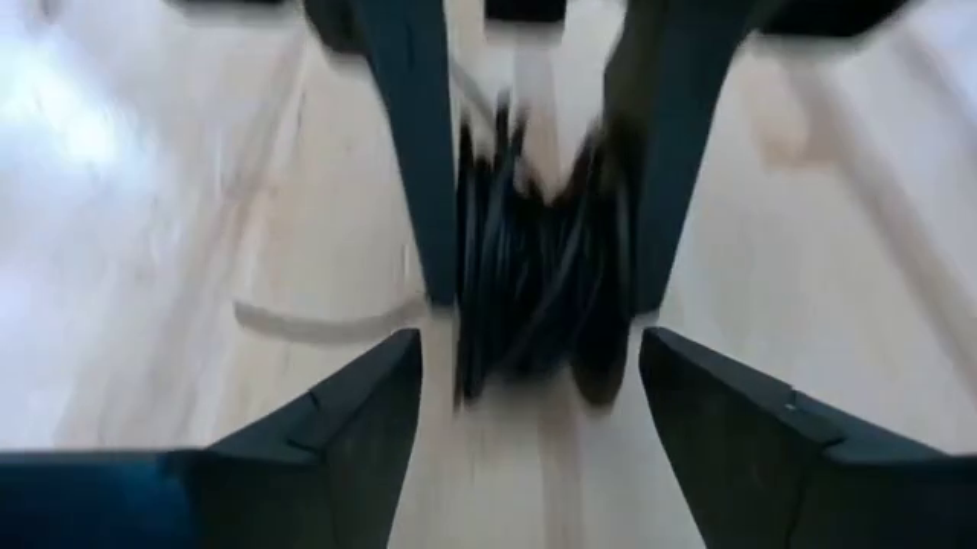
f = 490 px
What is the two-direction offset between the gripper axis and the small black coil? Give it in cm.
Right: 0.3 centimetres / up: 1.9 centimetres.
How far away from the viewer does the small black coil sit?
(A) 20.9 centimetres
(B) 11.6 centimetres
B
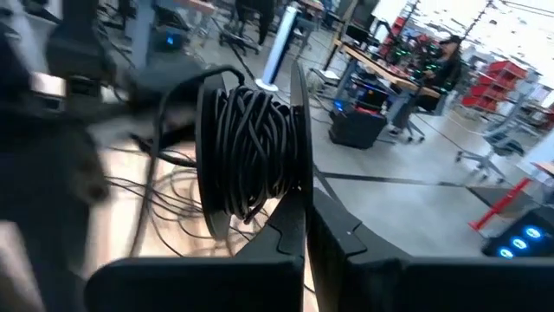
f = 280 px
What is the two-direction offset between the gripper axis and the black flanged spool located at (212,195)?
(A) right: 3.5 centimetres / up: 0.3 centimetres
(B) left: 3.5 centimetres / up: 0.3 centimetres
B
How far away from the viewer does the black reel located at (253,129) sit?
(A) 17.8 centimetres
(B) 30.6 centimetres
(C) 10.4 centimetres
C
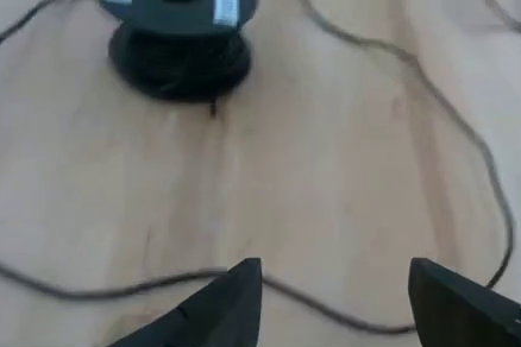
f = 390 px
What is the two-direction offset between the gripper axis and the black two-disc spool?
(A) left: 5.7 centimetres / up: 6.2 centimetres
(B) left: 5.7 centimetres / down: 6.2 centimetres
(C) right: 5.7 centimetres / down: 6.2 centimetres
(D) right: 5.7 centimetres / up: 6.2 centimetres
A
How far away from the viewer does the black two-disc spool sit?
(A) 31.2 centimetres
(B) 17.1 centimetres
B
